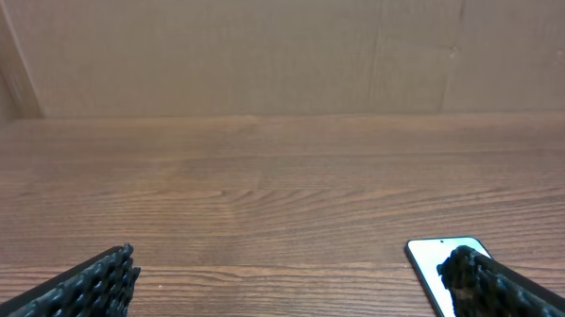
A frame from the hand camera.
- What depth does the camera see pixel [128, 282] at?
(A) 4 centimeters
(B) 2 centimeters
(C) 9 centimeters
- C
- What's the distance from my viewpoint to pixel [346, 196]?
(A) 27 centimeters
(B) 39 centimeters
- B
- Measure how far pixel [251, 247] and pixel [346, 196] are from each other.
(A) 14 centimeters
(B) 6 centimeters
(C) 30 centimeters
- A
